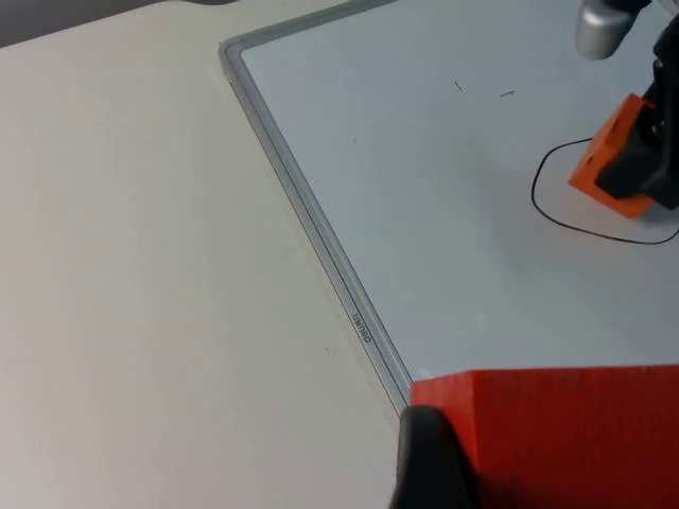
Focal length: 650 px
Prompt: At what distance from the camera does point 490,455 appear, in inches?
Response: 3.9

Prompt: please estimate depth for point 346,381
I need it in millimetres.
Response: 412

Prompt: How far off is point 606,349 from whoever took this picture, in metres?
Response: 0.416

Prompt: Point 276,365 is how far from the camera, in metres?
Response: 0.418

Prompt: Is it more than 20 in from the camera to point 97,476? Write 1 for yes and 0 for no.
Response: 0

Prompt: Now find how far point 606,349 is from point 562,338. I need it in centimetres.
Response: 2.7

